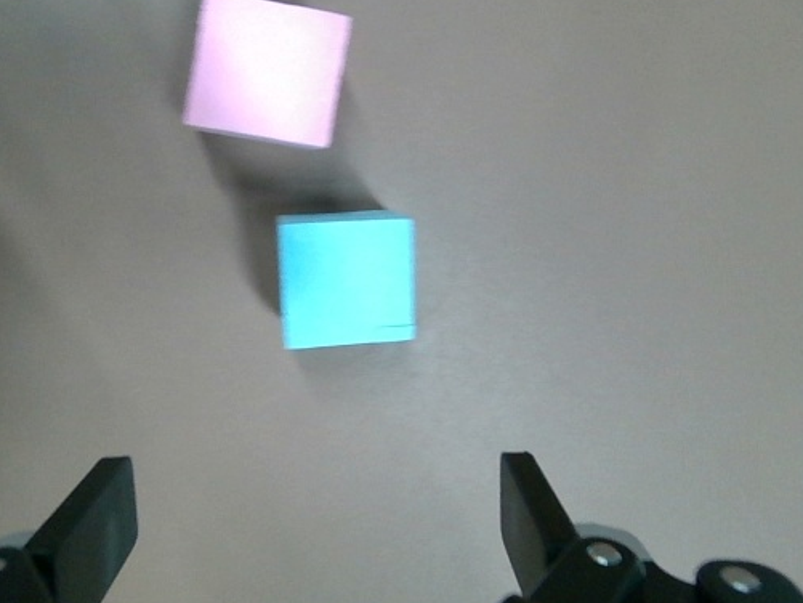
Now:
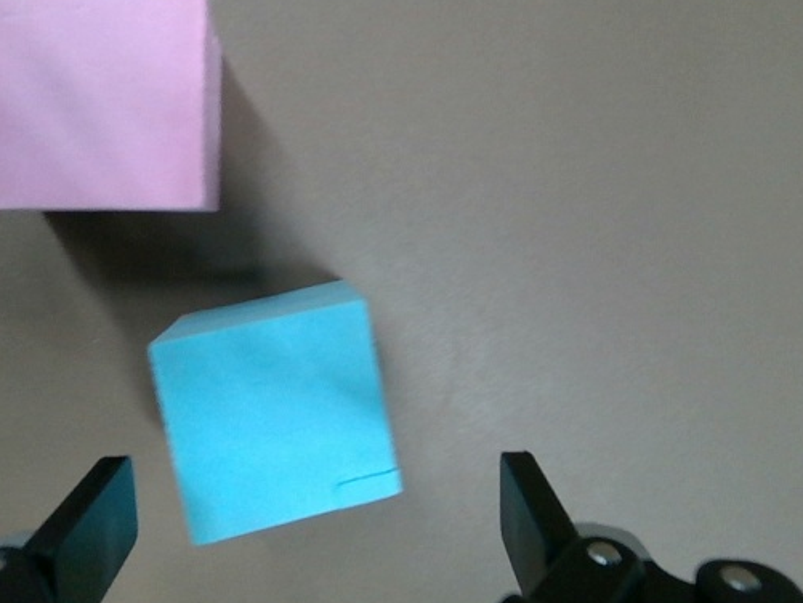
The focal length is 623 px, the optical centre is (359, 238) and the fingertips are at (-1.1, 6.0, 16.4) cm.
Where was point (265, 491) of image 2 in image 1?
[334, 323]
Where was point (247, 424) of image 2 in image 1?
[330, 282]
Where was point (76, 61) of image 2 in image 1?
[267, 46]
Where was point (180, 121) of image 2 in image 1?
[321, 92]
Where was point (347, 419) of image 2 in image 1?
[388, 290]
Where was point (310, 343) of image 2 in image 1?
[374, 241]
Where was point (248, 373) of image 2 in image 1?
[336, 252]
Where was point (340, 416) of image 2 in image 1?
[384, 288]
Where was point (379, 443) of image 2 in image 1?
[405, 307]
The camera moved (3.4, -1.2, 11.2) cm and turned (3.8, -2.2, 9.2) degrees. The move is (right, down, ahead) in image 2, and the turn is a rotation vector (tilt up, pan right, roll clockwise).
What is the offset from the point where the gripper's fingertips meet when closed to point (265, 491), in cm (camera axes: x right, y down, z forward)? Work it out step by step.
Same point in image 1: (334, 323)
Lens distortion: small
With the camera's turn undone = (334, 323) rotated by (-3.8, 2.2, -9.2) degrees = (375, 366)
Disparity in y = 366 - 491 = -125 px
Pixels from centre = 366 - 238 = 128 px
Depth = (focal length × move down - pixels from centre × move ahead) / disparity = (623 × (-1.2) - 128 × 11.2) / (-125) = (-747.6 - 1433.6) / (-125) = -2181.2 / (-125) = 17.4 cm
Right of the camera = (x - centre x) × depth / focal length = (265 - 359) × 17.4 / 623 = -2.6 cm
Down from the camera = (y - centre y) × depth / focal length = (491 - 238) × 17.4 / 623 = 7.1 cm
From the fingertips = (right, down, depth) - fingertips = (-2.6, 7.1, 17.4) - (-1.1, 6.0, 16.4) = (-1.5, 1.1, 1.0) cm
If I closed now, would that point be between the fingertips? maybe
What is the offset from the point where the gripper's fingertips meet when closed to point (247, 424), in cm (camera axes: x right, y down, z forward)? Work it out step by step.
Same point in image 1: (330, 282)
Lens distortion: small
With the camera's turn undone = (330, 282) rotated by (-3.8, 2.2, -9.2) degrees = (365, 326)
Disparity in x = 365 - 247 = 118 px
Pixels from centre = 365 - 359 = 6 px
Depth = (focal length × move right - pixels from centre × move ahead) / disparity = (623 × 3.4 - 6 × 11.2) / 118 = (2118.2 - 67.2) / 118 = 2051 / 118 = 17.4 cm
Right of the camera = (x - centre x) × depth / focal length = (247 - 359) × 17.4 / 623 = -3.1 cm
Down from the camera = (y - centre y) × depth / focal length = (424 - 238) × 17.4 / 623 = 5.2 cm
From the fingertips = (right, down, depth) - fingertips = (-3.1, 5.2, 17.4) - (-1.1, 6.0, 16.4) = (-2.0, -0.8, 1.0) cm
If I closed now, would that point be between the fingertips? maybe
